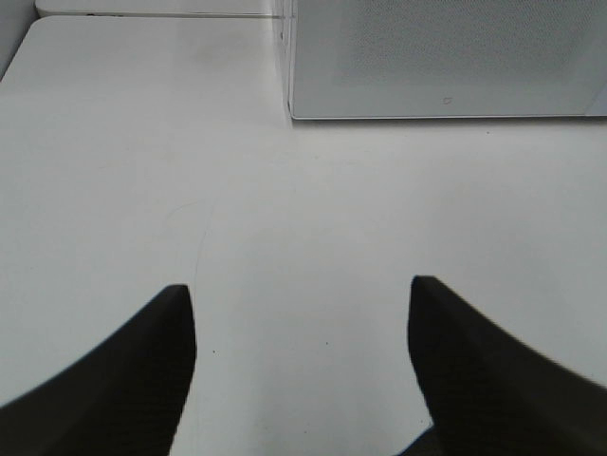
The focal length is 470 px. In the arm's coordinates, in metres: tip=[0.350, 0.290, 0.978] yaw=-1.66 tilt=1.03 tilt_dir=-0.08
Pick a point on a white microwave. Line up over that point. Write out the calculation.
White microwave: pixel (363, 59)
Going straight down, the gripper lands: below the image
Gap right in the image ≈ 0.060 m
Gap up in the image ≈ 0.335 m
Image right, in the arm's axes = (cos(yaw), sin(yaw)) = (cos(-1.66), sin(-1.66)) = (-0.089, -0.996)
Image up, in the arm's axes = (-sin(yaw), cos(yaw)) = (0.996, -0.089)
Move = gap right * image right + gap up * image up = 0.060 * (-0.089, -0.996) + 0.335 * (0.996, -0.089) = (0.328, -0.090) m
Goal = tip + move = (0.350, 0.290) + (0.328, -0.090) = (0.678, 0.200) m
Length of the move = sqrt(0.328^2 + (-0.090)^2) = 0.340 m
Lined up before the move (within 0.02 m)? 0.340 >= 0.02, so no
